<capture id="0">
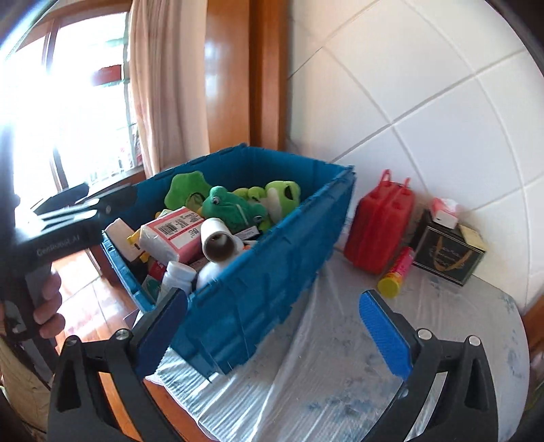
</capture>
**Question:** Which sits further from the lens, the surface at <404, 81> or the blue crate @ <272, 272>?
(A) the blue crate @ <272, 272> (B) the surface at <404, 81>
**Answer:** (B) the surface at <404, 81>

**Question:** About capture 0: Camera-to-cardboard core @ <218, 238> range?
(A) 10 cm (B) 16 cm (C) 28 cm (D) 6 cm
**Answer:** (C) 28 cm

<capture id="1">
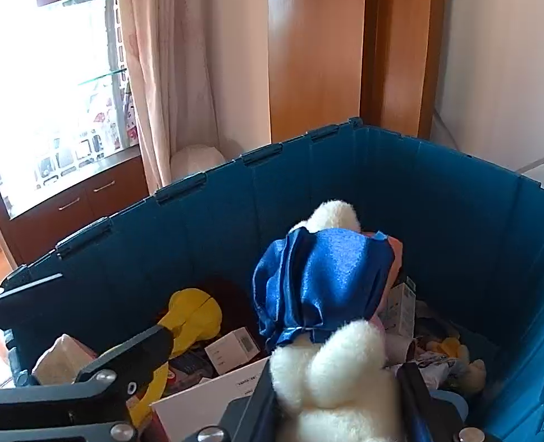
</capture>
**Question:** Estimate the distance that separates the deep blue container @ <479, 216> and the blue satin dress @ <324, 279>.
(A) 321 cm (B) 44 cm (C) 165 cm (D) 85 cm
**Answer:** (B) 44 cm

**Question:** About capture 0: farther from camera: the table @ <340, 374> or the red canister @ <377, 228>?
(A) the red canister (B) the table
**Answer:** (A) the red canister

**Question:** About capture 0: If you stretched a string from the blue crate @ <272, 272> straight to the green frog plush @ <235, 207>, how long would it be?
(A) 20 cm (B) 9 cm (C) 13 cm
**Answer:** (A) 20 cm

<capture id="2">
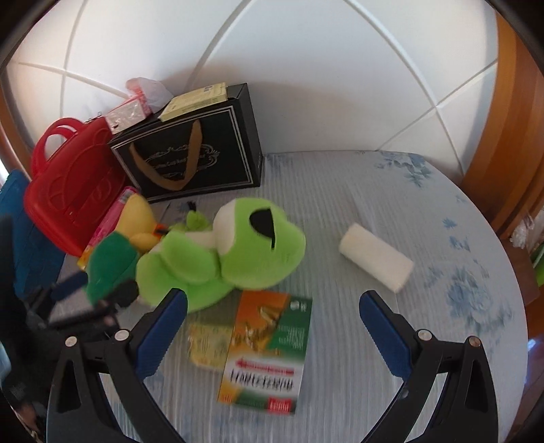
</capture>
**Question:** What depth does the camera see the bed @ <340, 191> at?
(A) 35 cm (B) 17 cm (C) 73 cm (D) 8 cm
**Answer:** (A) 35 cm

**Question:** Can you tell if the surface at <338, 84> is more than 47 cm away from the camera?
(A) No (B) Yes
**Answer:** (A) No

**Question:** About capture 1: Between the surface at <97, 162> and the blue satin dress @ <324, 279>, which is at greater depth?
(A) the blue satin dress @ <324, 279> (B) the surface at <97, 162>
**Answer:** (B) the surface at <97, 162>

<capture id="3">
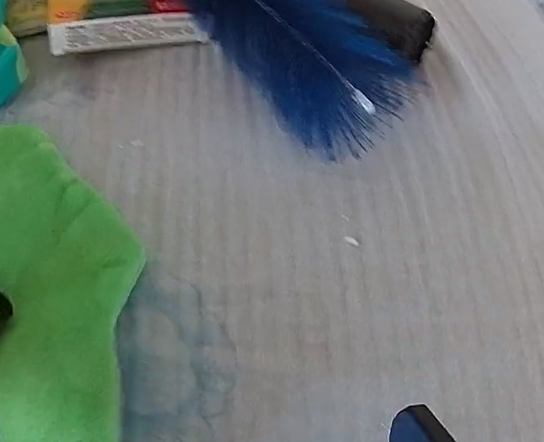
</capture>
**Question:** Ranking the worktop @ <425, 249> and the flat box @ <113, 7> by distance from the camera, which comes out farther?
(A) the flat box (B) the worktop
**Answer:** (A) the flat box

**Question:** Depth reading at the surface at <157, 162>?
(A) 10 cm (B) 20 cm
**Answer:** (B) 20 cm

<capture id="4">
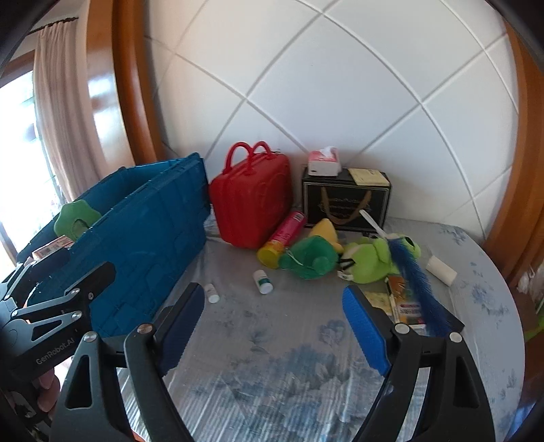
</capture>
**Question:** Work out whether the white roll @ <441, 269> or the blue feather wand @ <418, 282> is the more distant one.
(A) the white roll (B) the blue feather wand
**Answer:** (A) the white roll

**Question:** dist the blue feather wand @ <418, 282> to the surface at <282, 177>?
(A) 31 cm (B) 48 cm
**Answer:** (B) 48 cm

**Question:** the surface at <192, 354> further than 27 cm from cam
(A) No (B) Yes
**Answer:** (B) Yes

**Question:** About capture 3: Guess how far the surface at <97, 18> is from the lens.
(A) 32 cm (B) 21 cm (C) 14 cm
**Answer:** (B) 21 cm

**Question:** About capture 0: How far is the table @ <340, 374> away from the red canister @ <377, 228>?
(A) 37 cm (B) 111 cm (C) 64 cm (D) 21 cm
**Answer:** (A) 37 cm

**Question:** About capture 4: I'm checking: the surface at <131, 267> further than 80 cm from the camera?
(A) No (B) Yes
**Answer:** (A) No

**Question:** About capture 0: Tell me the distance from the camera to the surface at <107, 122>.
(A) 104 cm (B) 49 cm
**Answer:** (A) 104 cm

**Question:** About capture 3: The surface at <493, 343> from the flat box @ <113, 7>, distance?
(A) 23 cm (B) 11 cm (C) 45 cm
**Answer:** (A) 23 cm

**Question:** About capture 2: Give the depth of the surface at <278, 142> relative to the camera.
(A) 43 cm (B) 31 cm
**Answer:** (A) 43 cm

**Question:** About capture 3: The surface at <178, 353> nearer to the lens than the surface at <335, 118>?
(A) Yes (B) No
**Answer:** (A) Yes

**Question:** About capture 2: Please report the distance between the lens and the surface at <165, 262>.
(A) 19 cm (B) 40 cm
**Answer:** (A) 19 cm

